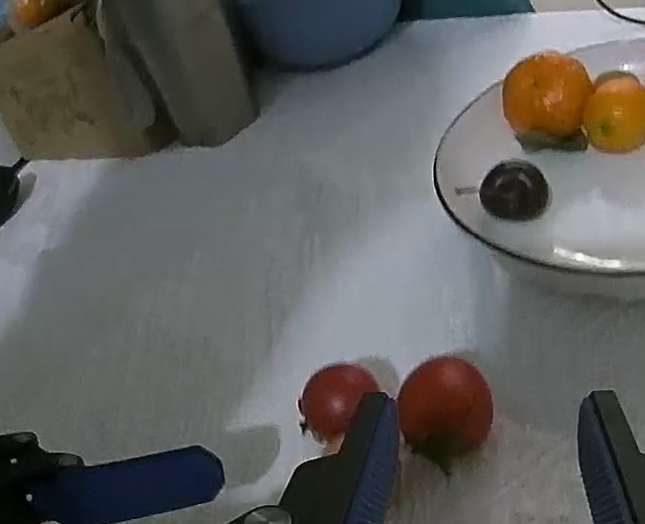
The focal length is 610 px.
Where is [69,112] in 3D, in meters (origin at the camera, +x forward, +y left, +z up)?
(0.486, 0.224, 0.122)

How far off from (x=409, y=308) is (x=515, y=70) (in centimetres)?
12.5

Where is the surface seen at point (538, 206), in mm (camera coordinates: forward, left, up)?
(229, -84, 22)

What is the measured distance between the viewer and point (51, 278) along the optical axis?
15.20 inches

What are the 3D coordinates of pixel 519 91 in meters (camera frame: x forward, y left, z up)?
(0.262, -0.088, 0.079)

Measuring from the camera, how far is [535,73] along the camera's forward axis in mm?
258

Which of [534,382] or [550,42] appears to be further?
[550,42]

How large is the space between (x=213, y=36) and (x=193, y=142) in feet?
0.261

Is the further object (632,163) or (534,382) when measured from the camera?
(632,163)

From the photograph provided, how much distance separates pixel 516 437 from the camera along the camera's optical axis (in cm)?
17.7

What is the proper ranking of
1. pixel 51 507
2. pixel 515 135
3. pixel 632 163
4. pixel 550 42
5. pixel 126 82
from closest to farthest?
pixel 51 507 → pixel 632 163 → pixel 515 135 → pixel 550 42 → pixel 126 82

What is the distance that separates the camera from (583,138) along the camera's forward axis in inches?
10.10

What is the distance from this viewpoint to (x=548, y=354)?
19.4cm

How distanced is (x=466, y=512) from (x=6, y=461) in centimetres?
14.5

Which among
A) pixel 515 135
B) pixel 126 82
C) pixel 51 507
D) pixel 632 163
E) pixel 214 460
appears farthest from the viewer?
pixel 126 82

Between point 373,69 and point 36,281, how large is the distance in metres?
0.284

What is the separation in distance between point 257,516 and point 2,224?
0.516 meters

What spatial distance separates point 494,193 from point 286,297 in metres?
0.103

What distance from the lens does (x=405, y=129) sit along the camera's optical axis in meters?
0.346

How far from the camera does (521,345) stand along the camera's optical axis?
202 millimetres

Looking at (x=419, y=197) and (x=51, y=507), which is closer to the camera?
(x=51, y=507)

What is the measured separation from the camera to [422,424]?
0.174m

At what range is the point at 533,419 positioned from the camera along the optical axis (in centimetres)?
17.9
